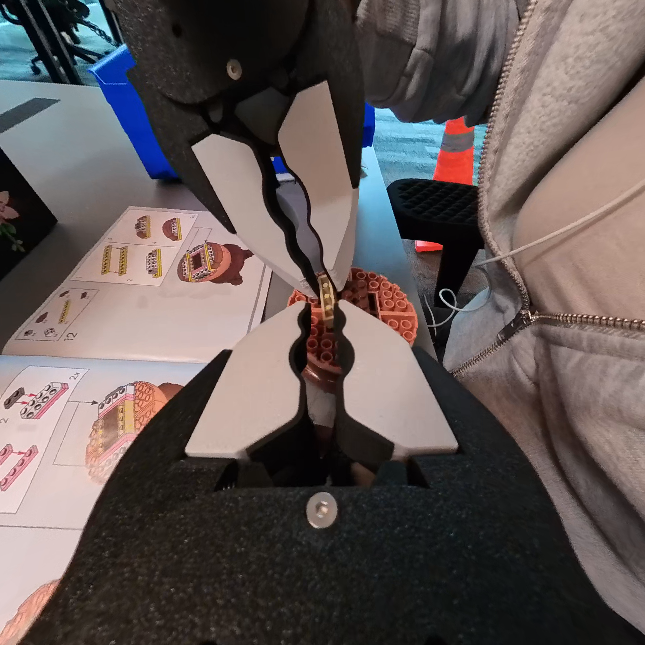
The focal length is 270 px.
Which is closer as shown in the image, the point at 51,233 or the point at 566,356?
the point at 566,356

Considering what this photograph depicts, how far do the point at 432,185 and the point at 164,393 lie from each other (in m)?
0.437

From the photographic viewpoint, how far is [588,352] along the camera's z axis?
0.390ft

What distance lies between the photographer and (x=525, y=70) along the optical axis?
5.00 inches

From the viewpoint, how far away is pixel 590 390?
113 millimetres

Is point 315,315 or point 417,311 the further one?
point 417,311

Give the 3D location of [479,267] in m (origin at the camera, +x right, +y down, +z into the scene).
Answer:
(0.136, -0.047, 0.234)

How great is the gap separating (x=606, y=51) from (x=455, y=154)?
1.185m

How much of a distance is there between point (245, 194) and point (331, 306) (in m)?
0.070

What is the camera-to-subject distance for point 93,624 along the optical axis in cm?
3.8

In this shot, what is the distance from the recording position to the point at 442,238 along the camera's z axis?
15.01 inches

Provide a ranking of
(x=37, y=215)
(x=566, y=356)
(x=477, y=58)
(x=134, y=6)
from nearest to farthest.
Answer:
(x=134, y=6) < (x=566, y=356) < (x=477, y=58) < (x=37, y=215)

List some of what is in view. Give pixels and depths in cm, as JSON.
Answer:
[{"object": "open instruction booklet", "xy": [146, 279], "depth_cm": 24.5}, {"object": "blue bin", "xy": [118, 104], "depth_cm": 27.1}, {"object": "grey table", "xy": [87, 139], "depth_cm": 40.8}]

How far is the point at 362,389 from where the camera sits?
79mm

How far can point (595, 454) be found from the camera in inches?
4.43

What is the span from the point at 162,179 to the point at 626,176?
419mm

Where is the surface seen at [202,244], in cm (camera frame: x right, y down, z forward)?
(-12.4, -8.0, 27.9)

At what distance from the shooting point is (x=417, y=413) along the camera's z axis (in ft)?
0.235
